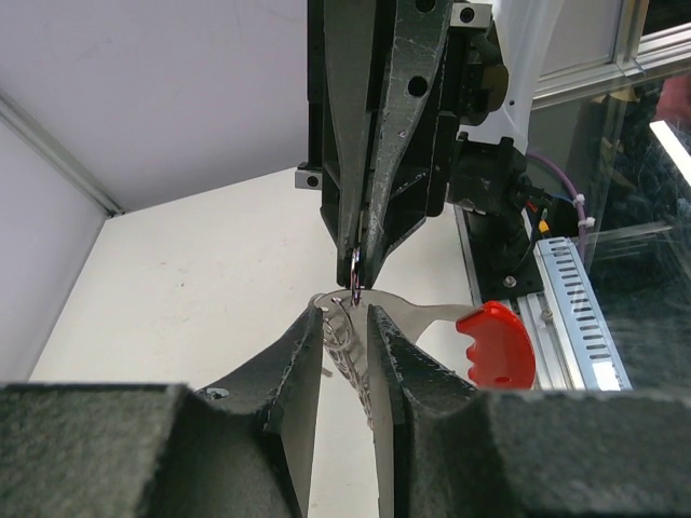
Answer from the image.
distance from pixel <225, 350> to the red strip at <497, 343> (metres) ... 0.473
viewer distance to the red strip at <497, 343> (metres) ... 0.171
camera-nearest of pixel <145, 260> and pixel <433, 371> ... pixel <433, 371>
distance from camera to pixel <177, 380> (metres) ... 0.573
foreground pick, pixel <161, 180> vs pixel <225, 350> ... pixel <225, 350>
